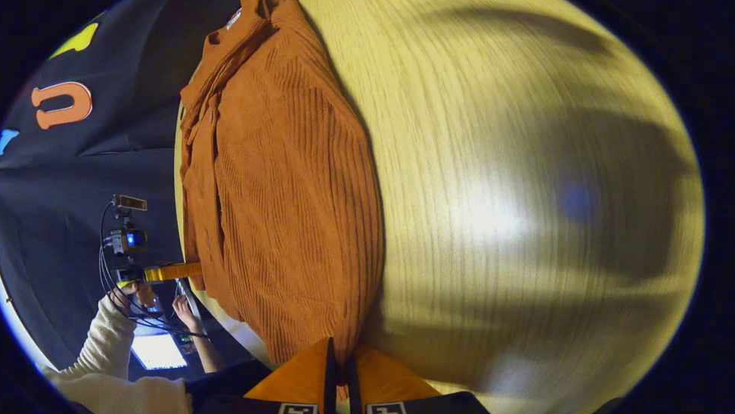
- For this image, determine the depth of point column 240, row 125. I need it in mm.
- Roughly 202 mm from the viewpoint.
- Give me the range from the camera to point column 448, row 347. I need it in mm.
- 96 mm or so.
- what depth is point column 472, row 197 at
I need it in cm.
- Close to 9.1 cm.
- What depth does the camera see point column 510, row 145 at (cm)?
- The depth is 7.9 cm.
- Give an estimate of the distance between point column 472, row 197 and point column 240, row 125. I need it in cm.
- Just about 21.5 cm.
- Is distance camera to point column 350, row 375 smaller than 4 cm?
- nope
